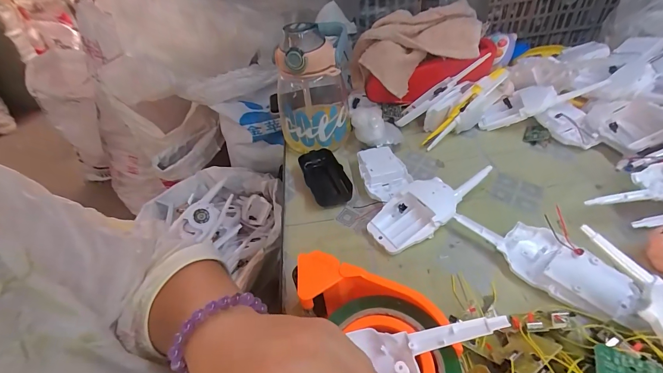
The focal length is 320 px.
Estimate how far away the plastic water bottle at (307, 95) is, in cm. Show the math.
Edges: (308, 22), (317, 150)
Actual size ≈ 19.8 cm
Apparent size = √((317 - 308)² + (150 - 22)²) = 128 px
Distance = focal length · actual size / apparent size = 320 · 19.8 / 128 = 49.5 cm
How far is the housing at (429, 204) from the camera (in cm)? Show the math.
Edges: (394, 254), (489, 165)
Actual size ≈ 15.3 cm
Apparent size = √((489 - 394)² + (254 - 165)²) = 130 px
Distance = focal length · actual size / apparent size = 320 · 15.3 / 130 = 37.7 cm
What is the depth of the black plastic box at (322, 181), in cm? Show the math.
Edges: (311, 150), (342, 205)
Actual size ≈ 8.9 cm
Apparent size = √((342 - 311)² + (205 - 150)²) = 63 px
Distance = focal length · actual size / apparent size = 320 · 8.9 / 63 = 45.2 cm
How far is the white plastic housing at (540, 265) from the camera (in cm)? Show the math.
Edges: (453, 216), (649, 327)
Actual size ≈ 22.4 cm
Apparent size = √((649 - 453)² + (327 - 216)²) = 225 px
Distance = focal length · actual size / apparent size = 320 · 22.4 / 225 = 31.9 cm
